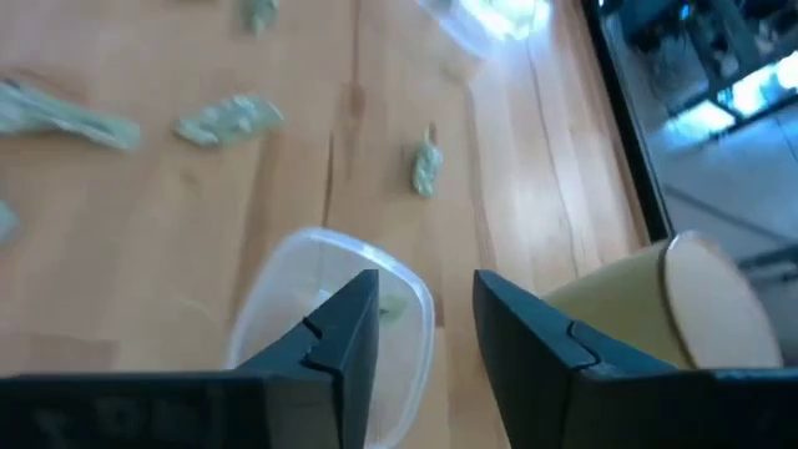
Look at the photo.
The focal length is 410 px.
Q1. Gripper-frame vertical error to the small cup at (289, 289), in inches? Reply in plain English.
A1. It's 2.1 inches down in the gripper's frame.

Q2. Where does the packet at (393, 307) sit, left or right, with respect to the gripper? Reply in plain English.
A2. Left, I think.

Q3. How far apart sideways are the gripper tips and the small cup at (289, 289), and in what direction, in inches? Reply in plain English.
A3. About 2.7 inches to the left, I think.

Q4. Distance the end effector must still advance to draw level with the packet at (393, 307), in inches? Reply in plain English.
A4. 3.1 inches more.

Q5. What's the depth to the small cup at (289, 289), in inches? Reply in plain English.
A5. 8.5 inches, roughly.

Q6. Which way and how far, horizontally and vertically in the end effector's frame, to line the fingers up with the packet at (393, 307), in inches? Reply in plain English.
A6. It's 0.5 inches to the left and 2.2 inches down.

